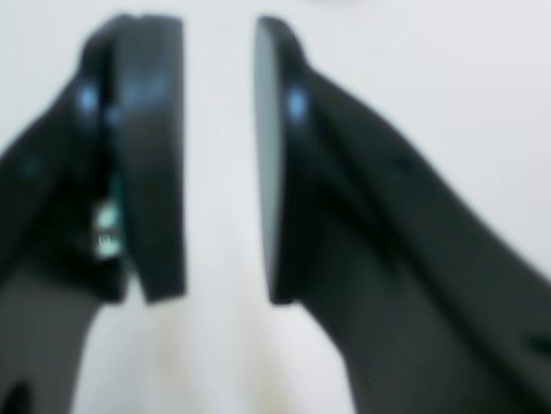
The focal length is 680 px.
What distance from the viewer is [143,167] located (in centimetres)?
9.0

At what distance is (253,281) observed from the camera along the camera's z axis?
0.779 ft

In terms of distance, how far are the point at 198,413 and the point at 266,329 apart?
0.125 feet

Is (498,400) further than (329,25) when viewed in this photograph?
No

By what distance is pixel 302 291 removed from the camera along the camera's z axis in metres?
0.11

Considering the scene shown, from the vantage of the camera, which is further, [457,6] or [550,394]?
[457,6]

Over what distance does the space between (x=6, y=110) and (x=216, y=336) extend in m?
0.10

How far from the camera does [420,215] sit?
77 mm

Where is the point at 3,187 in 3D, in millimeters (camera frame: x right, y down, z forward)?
(-32, -2, 78)

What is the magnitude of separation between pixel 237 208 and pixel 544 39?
0.12m

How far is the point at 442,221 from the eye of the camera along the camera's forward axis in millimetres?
76

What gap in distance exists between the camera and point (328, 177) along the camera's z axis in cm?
8.9

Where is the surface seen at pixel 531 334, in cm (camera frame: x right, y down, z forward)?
(2.2, 1.1, 6.2)

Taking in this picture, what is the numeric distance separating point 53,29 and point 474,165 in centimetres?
15.6

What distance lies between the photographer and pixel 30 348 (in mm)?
76

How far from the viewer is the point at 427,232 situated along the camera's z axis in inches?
2.94

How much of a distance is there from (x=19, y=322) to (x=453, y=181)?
0.670ft

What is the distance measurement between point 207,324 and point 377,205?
16.6 centimetres

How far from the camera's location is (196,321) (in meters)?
0.23

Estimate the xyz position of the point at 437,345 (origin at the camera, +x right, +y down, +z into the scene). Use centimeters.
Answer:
(1.5, 1.3, 6.8)
